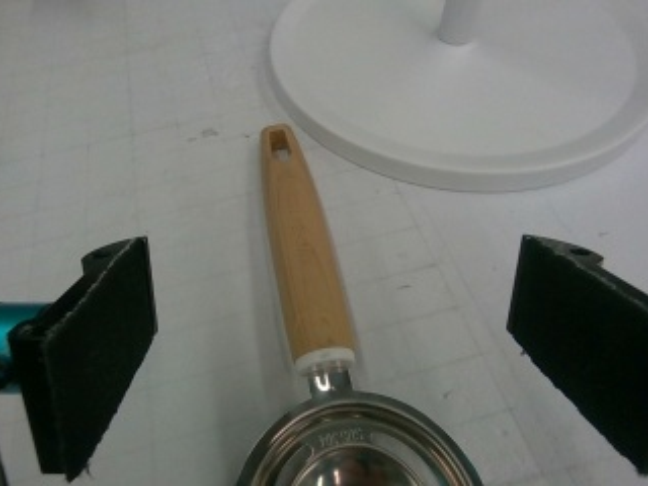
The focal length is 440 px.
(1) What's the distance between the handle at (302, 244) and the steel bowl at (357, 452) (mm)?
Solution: 72 mm
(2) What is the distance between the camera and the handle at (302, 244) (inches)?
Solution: 6.5 in
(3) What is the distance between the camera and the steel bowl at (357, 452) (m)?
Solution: 0.133 m
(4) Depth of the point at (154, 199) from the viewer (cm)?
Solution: 20.1 cm
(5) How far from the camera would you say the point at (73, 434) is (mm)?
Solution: 61 mm
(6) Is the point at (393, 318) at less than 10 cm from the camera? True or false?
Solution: false
